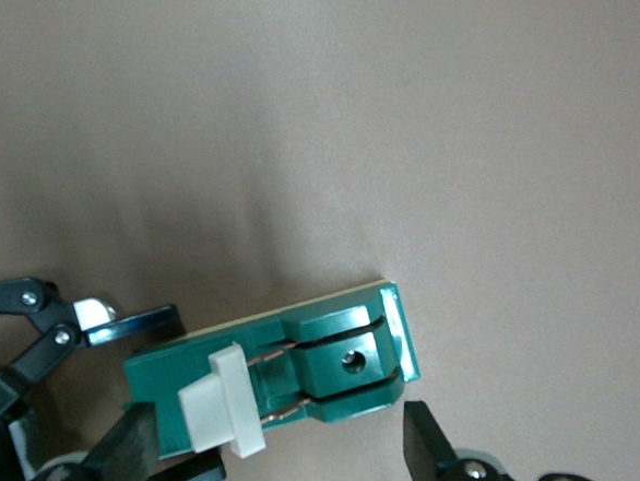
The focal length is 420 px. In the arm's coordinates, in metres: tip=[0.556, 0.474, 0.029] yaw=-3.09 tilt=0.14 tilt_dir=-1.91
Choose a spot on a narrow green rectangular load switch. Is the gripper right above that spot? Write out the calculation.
Narrow green rectangular load switch: at (331, 358)
Spot straight below the gripper: (278, 417)
Error right in the image ≈ 0.020 m
Error up in the image ≈ 0.025 m
Image right, in the arm's axes = (cos(yaw), sin(yaw)) = (cos(-3.09), sin(-3.09)) = (-0.999, -0.052)
Image up, in the arm's axes = (-sin(yaw), cos(yaw)) = (0.052, -0.999)
Move = error right · image right + error up · image up = 0.020 · (-0.999, -0.052) + 0.025 · (0.052, -0.999) = (-0.019, -0.026) m
New position = tip + move = (0.556, 0.474) + (-0.019, -0.026) = (0.537, 0.448) m
Length of the move = √((-0.019)² + (-0.026)²) = 0.032 m
Lined up (within 0.02 m)? 0.032 ≥ 0.02, so no
